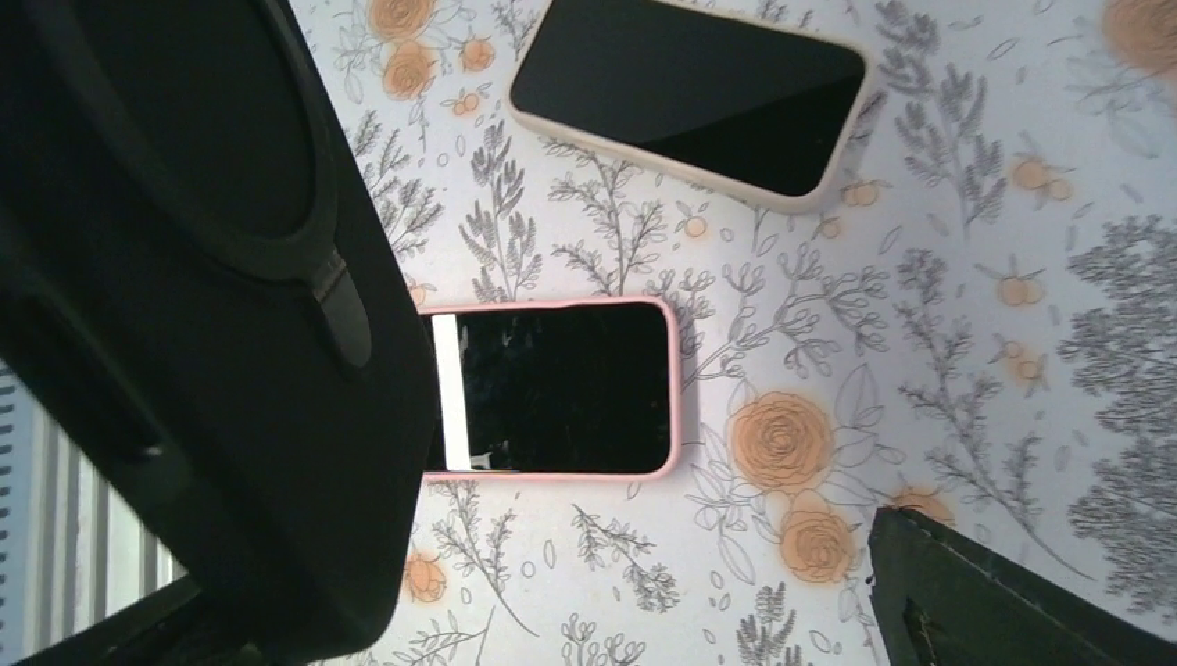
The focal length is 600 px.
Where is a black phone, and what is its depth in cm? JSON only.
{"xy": [557, 371], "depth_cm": 24.9}
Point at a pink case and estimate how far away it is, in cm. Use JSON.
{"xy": [598, 301], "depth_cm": 25.0}
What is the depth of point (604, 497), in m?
0.247
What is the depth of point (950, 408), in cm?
22.3
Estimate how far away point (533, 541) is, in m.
0.251
